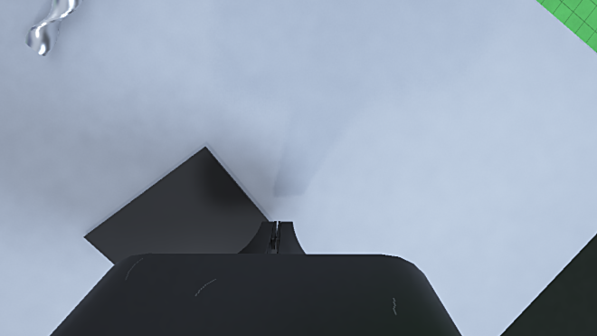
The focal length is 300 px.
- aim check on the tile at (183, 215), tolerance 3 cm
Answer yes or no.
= No
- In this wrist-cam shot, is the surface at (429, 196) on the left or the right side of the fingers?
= right
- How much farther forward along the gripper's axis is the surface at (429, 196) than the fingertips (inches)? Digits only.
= 0.8
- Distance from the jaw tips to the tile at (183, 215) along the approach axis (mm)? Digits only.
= 7
